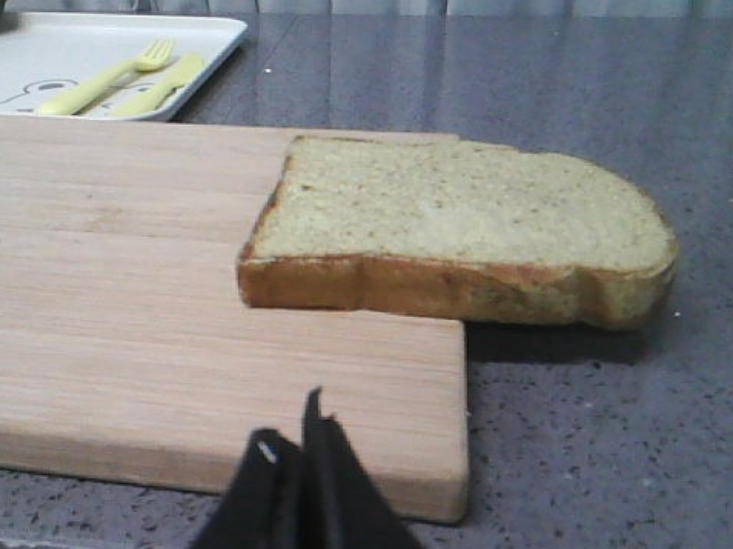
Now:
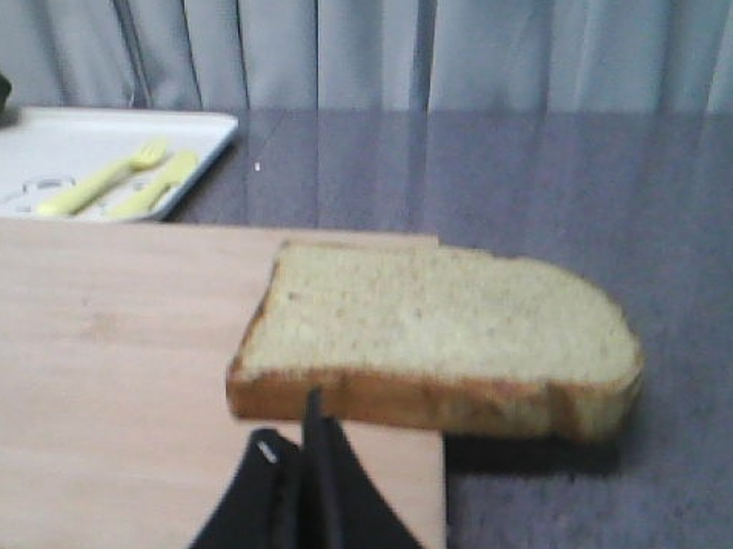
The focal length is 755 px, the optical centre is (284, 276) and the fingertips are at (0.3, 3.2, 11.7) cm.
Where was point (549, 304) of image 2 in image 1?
[577, 196]
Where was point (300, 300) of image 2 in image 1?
[314, 192]
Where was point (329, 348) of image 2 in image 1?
[345, 236]
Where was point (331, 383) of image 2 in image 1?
[347, 268]
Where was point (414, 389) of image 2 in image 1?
[434, 276]
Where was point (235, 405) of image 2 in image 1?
[247, 293]
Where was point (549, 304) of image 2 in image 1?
[577, 196]
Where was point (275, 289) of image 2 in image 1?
[288, 181]
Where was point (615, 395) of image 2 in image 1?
[647, 282]
